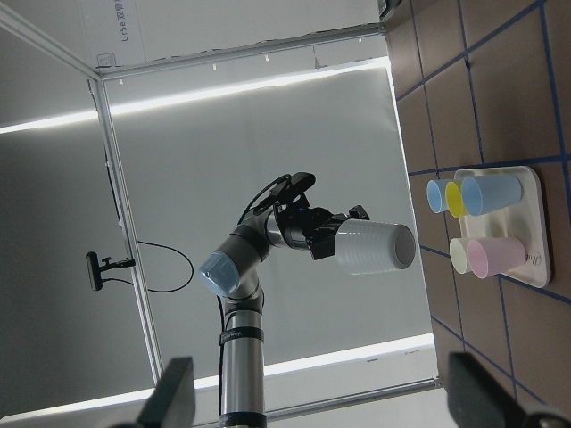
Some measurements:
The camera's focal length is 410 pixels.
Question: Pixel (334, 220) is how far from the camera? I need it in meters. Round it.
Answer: 0.69 m.

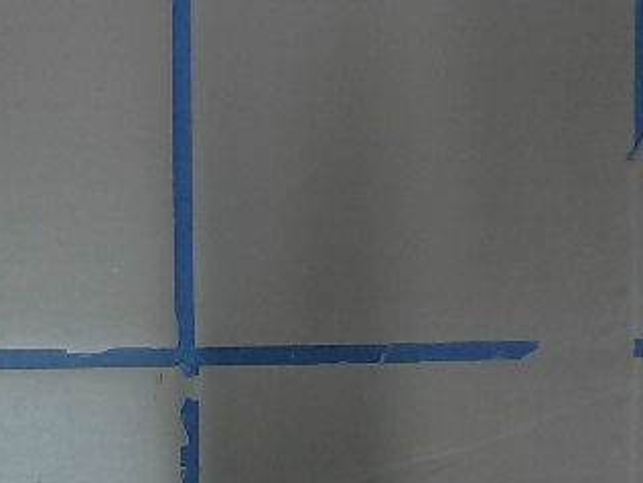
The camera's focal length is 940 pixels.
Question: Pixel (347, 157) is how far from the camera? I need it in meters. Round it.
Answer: 0.50 m.

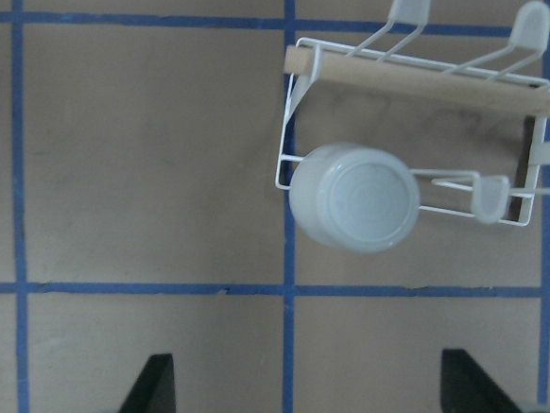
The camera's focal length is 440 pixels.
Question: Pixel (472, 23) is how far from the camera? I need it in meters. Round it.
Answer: 0.39 m.

